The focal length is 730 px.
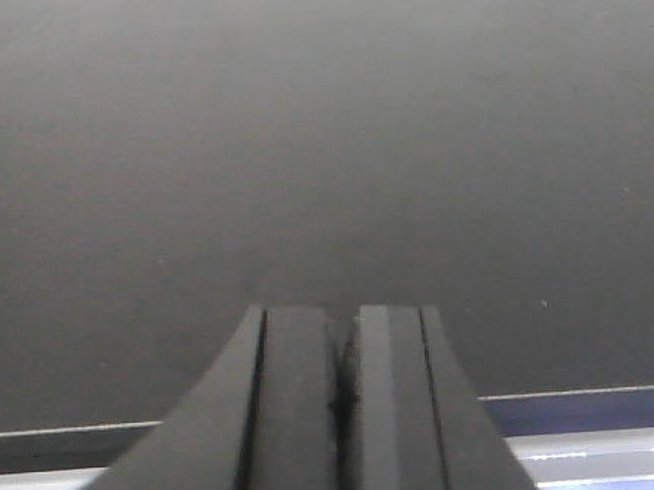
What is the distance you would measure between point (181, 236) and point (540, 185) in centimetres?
16.9

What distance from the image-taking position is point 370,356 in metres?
0.10

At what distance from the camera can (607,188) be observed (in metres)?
0.34

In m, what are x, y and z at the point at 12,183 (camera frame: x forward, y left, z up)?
(0.386, 0.163, 0.032)

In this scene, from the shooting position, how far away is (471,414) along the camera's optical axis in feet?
0.30

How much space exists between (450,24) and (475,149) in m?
0.15

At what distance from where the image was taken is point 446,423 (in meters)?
0.09

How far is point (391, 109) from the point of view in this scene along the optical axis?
407 millimetres

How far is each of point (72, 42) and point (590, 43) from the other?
1.148ft

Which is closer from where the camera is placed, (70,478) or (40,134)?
(70,478)

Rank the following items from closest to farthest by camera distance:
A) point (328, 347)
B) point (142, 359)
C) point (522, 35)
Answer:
point (328, 347), point (142, 359), point (522, 35)

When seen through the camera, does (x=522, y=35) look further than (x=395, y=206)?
Yes

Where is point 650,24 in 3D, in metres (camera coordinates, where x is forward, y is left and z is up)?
(0.458, -0.208, 0.142)

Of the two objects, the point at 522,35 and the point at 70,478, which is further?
the point at 522,35

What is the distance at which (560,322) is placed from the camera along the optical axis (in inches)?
11.23

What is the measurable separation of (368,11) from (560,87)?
0.541 feet

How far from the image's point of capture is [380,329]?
0.11 m

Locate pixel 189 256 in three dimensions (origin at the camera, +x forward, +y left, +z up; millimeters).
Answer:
(330, 61, -5)

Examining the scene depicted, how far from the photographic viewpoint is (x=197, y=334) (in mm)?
296

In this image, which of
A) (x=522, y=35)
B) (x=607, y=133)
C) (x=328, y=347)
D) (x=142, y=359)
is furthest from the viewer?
(x=522, y=35)

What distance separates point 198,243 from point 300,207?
5.0 cm

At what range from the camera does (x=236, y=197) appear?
355 millimetres
